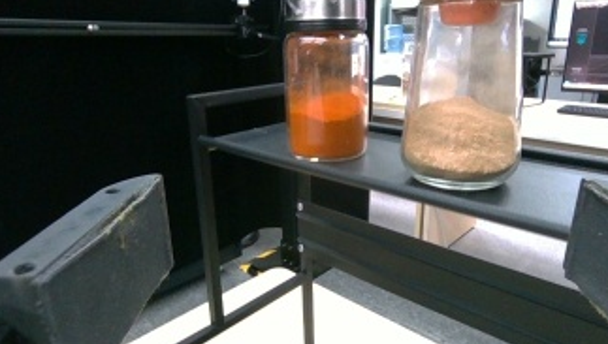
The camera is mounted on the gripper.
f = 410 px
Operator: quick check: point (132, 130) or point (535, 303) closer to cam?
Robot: point (535, 303)
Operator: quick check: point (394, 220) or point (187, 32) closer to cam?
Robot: point (187, 32)
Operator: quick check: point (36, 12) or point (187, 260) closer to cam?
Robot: point (36, 12)
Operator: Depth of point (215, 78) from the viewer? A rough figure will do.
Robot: 1.5 m
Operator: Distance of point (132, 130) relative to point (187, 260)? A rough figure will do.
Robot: 0.5 m
